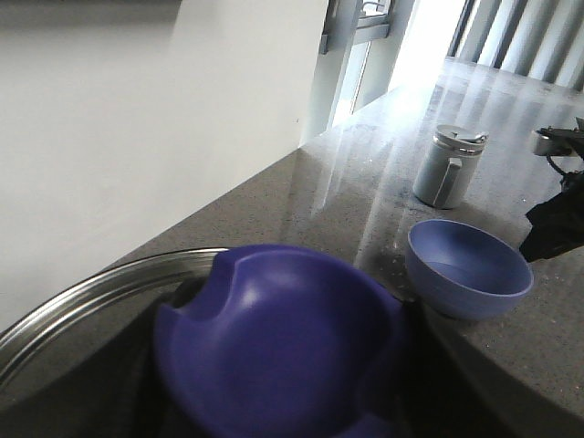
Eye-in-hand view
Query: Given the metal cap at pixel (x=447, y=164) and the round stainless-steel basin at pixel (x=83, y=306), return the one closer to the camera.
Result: The round stainless-steel basin, by the look of it.
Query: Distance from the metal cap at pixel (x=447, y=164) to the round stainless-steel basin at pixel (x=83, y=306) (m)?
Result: approx 0.616 m
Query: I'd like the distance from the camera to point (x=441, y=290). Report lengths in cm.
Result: It's roughly 49.7 cm from the lens.
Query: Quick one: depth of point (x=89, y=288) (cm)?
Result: That's 23.2 cm.
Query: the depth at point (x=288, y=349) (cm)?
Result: Somewhere near 10.0 cm.
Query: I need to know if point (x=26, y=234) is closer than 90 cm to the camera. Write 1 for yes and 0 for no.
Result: 1
